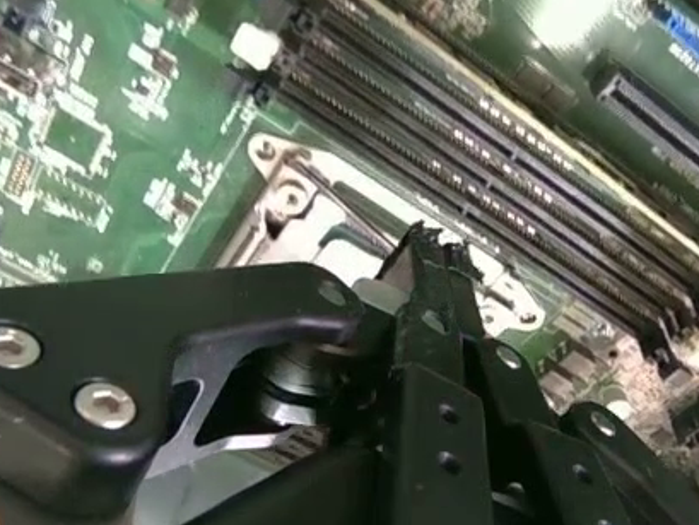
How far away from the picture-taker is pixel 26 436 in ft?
0.215

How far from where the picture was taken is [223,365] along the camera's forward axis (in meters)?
0.094

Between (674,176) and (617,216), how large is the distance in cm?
1.7

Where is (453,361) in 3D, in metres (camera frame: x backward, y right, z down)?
(-0.110, 0.017, 0.016)

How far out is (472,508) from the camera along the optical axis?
0.074 m

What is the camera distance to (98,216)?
207 mm

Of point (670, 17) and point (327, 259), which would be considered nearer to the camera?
point (670, 17)

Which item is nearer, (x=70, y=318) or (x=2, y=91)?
(x=70, y=318)

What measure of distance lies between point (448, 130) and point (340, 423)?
97 mm

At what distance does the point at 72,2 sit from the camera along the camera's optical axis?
0.567 ft

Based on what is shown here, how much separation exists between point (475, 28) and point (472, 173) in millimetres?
37

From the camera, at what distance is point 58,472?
0.066 metres

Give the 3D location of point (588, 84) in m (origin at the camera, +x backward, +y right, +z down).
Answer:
(-0.168, 0.059, -0.044)

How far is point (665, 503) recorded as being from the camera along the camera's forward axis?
9.7cm

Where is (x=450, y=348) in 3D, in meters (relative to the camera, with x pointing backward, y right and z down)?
(-0.114, 0.017, 0.014)

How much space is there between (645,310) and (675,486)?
0.349 ft

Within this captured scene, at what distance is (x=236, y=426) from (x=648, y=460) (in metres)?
0.067

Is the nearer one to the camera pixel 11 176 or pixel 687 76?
pixel 687 76

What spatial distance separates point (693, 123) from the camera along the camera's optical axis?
6.57 inches

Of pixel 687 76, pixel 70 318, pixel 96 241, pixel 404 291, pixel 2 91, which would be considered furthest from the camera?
pixel 96 241

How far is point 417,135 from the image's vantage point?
177 millimetres

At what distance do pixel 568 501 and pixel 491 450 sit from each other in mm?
21

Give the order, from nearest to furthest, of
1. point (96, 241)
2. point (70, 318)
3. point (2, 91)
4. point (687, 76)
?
1. point (70, 318)
2. point (687, 76)
3. point (2, 91)
4. point (96, 241)
